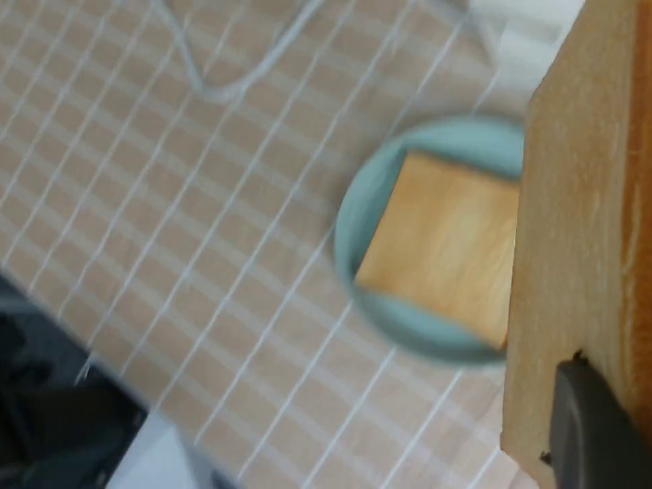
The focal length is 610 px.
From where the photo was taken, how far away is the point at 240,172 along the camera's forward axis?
0.56 metres

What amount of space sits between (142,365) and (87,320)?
0.263 feet

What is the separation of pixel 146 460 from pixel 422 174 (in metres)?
0.34

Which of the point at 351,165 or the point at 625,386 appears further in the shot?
the point at 351,165

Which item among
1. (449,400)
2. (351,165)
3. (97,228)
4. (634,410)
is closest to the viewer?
(634,410)

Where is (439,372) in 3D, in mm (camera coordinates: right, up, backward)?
(81, -92, -437)

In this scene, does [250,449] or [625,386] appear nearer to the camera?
[625,386]

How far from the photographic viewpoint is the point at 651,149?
8.4cm

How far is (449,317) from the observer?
416 mm

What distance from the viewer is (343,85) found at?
1.724 ft

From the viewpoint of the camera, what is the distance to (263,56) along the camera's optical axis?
573 mm

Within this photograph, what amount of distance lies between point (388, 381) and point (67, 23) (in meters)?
0.53

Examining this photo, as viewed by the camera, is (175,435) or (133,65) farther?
(133,65)

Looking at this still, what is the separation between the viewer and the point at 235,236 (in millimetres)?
544

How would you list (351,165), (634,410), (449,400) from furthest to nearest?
(351,165) → (449,400) → (634,410)

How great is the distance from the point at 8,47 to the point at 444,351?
613 millimetres

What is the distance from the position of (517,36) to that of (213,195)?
0.950 ft

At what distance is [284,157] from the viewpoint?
1.762ft

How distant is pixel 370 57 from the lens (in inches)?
20.47

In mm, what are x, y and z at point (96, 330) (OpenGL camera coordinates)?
(-213, -80, -595)

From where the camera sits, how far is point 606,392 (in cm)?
9.4

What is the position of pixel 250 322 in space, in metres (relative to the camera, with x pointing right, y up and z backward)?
(-0.063, -0.065, -0.519)
